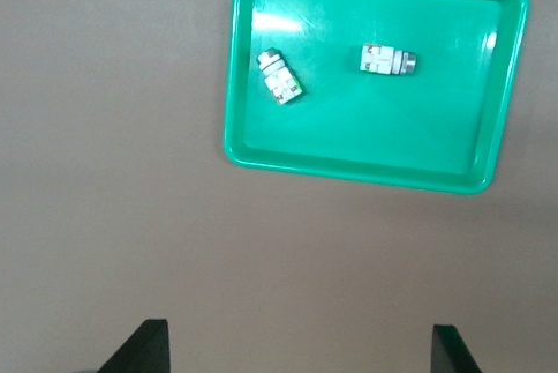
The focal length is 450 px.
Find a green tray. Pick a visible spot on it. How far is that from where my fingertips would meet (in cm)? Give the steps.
Where the fingertips would meet: at (300, 350), depth ≈ 16.4 cm
Green tray: at (423, 129), depth ≈ 56.7 cm
Forward = object depth − fingertip depth = 56.7 − 16.4 = 40.3 cm
Right of the fingertips ≈ 13.0 cm
Down from the fingertips ≈ -12.8 cm
Straight-line distance = √(forward² + right² + down²) = √(40.3² + 13.0² + (-12.8)²) = 44.2 cm
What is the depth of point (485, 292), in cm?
62.3
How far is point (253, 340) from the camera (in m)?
0.650
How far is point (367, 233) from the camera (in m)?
0.605
